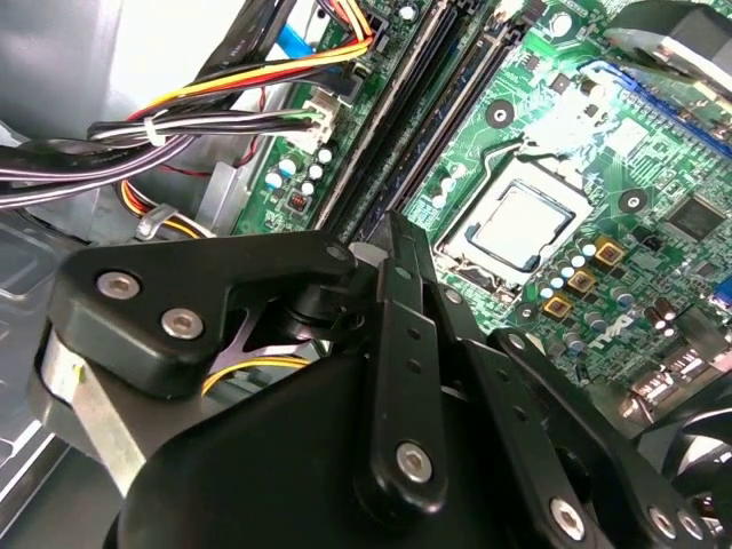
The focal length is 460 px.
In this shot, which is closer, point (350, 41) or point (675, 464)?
point (350, 41)

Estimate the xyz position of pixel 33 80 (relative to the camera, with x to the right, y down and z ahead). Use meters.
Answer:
(-0.165, -0.095, 0.223)

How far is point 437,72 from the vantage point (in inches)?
7.24

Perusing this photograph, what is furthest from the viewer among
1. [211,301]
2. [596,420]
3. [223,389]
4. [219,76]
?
[223,389]

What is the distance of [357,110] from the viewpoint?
198 mm

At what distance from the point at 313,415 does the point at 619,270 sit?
205 mm

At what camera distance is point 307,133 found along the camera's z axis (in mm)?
177

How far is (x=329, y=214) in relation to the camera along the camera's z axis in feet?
0.69

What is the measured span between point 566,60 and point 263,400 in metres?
0.18

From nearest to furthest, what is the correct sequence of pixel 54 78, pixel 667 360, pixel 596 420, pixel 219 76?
pixel 596 420
pixel 219 76
pixel 54 78
pixel 667 360

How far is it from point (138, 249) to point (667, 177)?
21.4cm

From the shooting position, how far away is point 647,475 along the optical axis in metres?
0.09

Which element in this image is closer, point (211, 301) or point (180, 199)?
point (211, 301)

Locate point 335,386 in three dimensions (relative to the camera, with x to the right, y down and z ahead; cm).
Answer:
(-0.5, 2.1, 8.2)

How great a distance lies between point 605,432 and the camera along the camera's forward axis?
0.10 meters

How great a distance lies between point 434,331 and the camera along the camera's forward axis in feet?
0.33

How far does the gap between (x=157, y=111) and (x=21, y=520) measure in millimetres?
178

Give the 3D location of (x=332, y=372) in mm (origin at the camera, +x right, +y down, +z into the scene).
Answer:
(-6, 19, 85)

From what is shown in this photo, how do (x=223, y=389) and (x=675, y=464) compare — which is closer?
(x=675, y=464)

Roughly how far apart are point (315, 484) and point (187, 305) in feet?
0.12

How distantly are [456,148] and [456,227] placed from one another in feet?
0.12

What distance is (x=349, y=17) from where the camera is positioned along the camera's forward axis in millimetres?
148

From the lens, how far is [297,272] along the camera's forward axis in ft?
0.34
